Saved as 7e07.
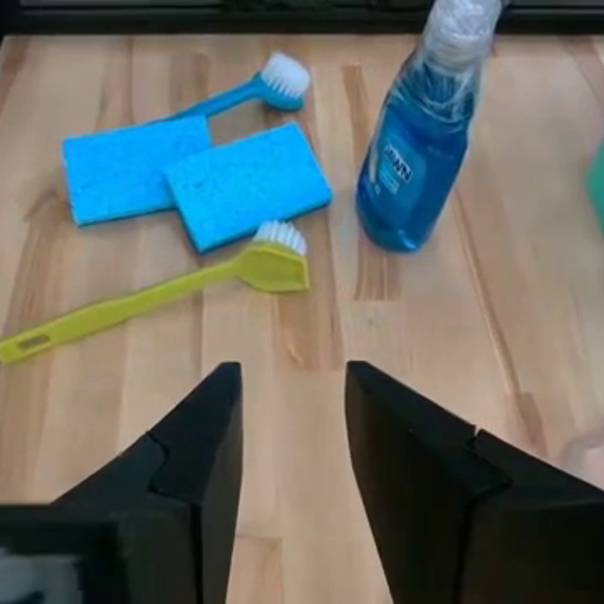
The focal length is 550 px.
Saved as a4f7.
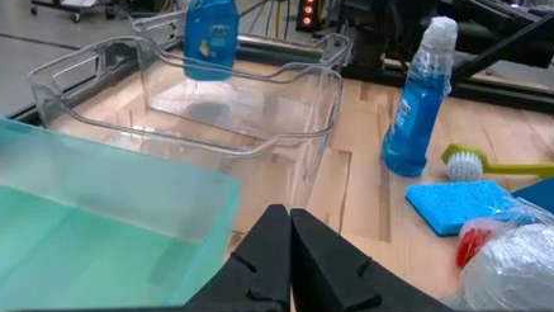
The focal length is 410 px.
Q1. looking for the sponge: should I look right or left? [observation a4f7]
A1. right

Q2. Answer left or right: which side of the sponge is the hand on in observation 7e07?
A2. right

